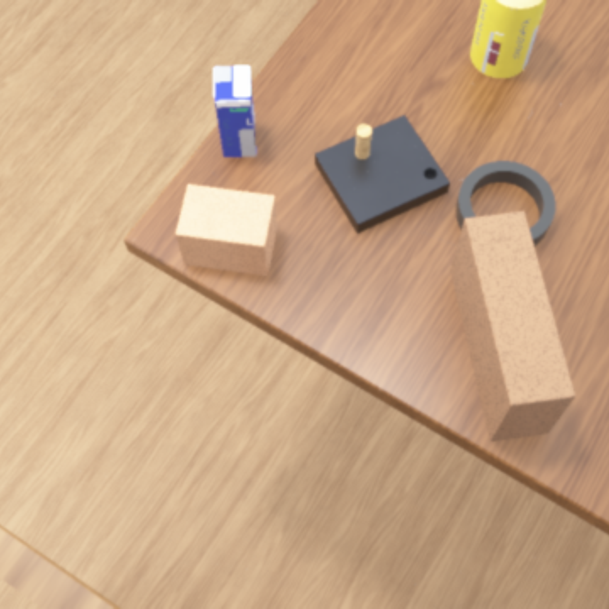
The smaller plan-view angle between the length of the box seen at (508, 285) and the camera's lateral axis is 82 degrees.
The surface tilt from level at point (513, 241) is 0 degrees.
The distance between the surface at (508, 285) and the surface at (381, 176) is 218 mm.
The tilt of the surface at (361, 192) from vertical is 90 degrees.
